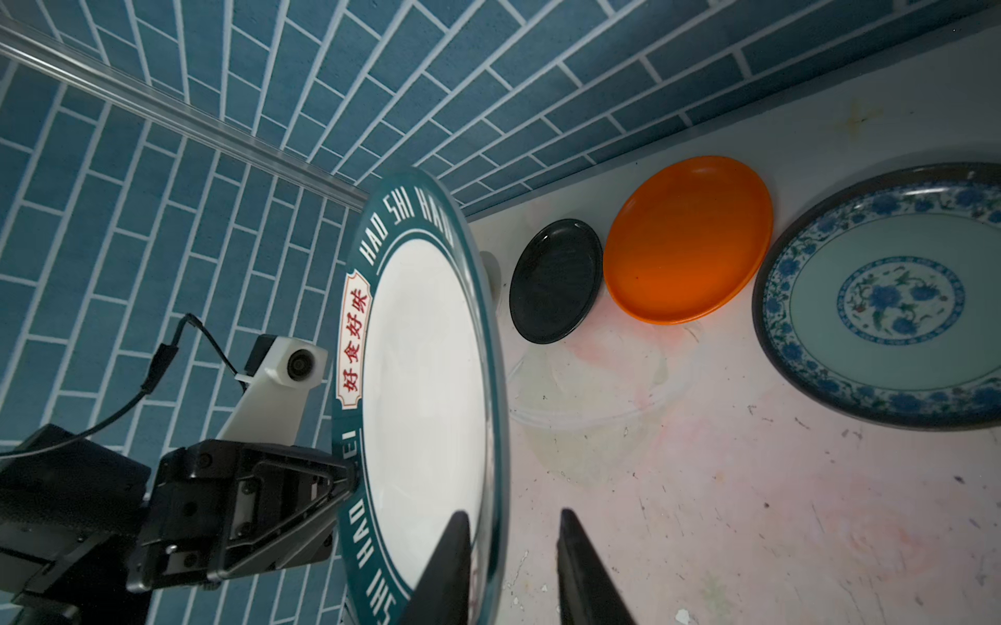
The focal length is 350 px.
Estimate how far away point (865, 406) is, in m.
0.217
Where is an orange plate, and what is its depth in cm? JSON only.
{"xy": [690, 235], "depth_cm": 33.1}
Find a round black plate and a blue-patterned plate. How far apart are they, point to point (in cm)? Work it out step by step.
Round black plate: at (558, 272), depth ≈ 44.5 cm
Blue-patterned plate: at (877, 287), depth ≈ 23.0 cm
Difference in the image plane ≈ 18.3 cm
Depth difference = 44.5 - 23.0 = 21.5 cm
Total distance = sqrt(difference in the image plane^2 + depth difference^2) = sqrt(18.3^2 + 21.5^2) = 28.2 cm
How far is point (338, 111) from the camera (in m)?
0.476
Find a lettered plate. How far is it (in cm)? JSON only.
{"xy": [418, 424], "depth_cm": 15.9}
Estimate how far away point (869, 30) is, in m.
0.264
